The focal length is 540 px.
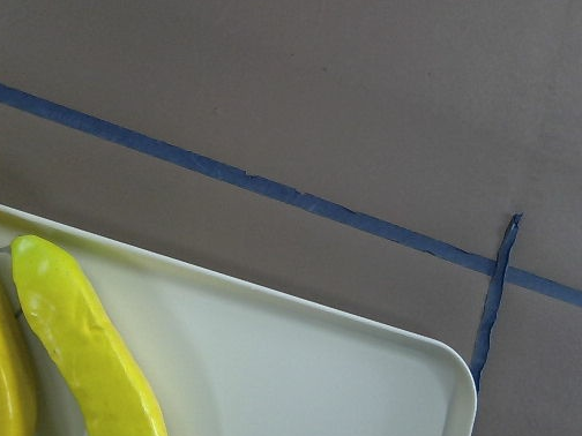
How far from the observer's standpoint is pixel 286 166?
1.030 ft

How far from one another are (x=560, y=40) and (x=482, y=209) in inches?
5.27

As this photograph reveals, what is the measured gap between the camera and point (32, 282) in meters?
0.253

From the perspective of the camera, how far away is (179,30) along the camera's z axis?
31.1 cm

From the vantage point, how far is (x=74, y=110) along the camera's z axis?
0.293m

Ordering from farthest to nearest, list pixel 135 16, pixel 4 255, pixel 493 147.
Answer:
pixel 493 147 → pixel 135 16 → pixel 4 255

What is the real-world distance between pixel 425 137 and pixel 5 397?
10.50 inches

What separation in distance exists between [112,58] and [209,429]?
0.211m

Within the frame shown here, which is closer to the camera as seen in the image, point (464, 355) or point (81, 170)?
point (81, 170)

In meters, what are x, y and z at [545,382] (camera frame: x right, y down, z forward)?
(0.157, 0.102, 0.331)

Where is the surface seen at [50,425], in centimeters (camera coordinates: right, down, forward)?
(-12.3, 10.6, 27.3)

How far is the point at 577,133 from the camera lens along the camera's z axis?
35.9cm

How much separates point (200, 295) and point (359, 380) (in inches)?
4.03

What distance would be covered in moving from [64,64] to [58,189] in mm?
70

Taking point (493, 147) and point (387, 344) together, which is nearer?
point (387, 344)

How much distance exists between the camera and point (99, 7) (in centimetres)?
30.3

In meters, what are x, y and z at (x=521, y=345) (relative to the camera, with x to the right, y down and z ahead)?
(0.142, 0.079, 0.331)

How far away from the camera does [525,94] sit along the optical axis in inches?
13.93

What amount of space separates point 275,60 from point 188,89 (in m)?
0.055

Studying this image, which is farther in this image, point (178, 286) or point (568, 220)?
point (568, 220)

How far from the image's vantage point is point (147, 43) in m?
0.306

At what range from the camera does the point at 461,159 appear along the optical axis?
1.109ft

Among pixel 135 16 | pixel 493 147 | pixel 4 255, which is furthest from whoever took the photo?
pixel 493 147
